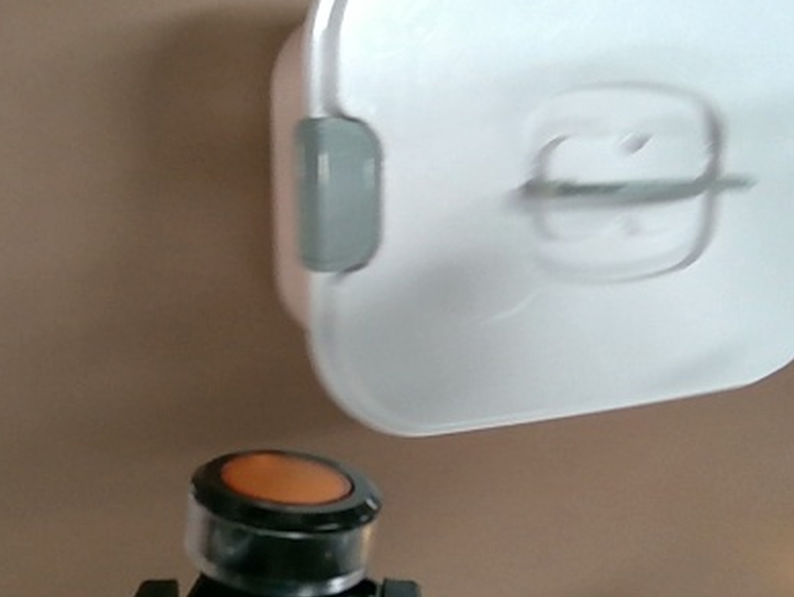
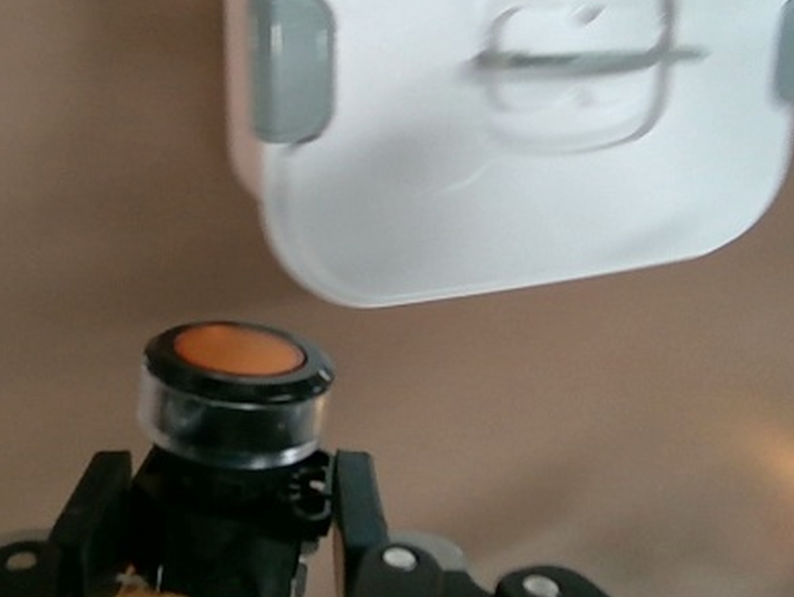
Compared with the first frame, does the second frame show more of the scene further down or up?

Down.

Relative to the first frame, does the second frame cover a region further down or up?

Down.

